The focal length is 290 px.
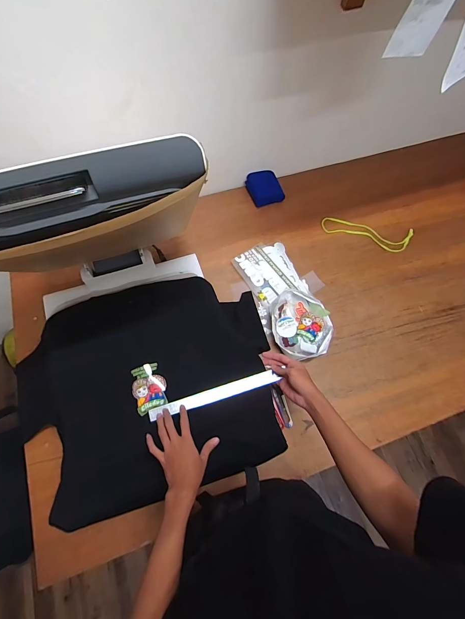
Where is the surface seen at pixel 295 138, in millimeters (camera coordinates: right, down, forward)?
(204, -555, 944)

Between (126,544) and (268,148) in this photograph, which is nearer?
(126,544)

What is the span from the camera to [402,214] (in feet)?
3.346

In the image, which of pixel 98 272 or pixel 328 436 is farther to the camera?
pixel 98 272

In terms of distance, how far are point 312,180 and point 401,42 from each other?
619 millimetres

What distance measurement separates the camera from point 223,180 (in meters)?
0.958

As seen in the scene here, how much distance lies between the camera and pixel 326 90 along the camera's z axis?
2.747 ft

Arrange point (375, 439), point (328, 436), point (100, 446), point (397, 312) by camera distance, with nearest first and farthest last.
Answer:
point (328, 436)
point (100, 446)
point (375, 439)
point (397, 312)

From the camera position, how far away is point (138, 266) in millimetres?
771

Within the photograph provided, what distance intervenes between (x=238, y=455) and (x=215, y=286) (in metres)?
0.455

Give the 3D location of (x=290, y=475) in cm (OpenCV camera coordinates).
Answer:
(14.3, 41.4, 74.0)

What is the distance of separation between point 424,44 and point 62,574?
116.3cm

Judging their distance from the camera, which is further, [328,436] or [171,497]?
[328,436]

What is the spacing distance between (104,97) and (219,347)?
635mm

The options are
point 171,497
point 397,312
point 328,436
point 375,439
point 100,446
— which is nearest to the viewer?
point 171,497

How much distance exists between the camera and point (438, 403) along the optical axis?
2.727ft

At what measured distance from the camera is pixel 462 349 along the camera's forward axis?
0.895 m

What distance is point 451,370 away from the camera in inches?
33.91

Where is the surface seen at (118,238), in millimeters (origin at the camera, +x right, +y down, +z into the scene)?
(-280, -174, 707)

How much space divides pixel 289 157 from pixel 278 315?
55.9 centimetres

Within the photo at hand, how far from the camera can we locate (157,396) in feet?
2.191

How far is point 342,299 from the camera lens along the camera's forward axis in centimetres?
88.8

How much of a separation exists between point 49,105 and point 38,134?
7.4 centimetres
